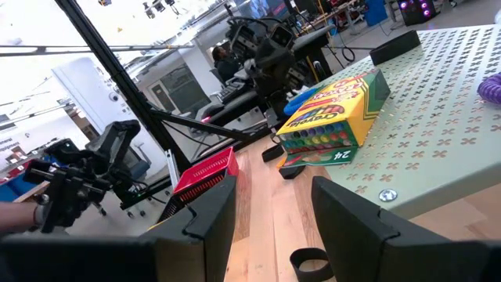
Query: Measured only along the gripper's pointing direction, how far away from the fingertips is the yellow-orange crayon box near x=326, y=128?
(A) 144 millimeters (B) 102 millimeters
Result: B
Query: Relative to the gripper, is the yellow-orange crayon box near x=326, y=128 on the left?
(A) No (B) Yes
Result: A
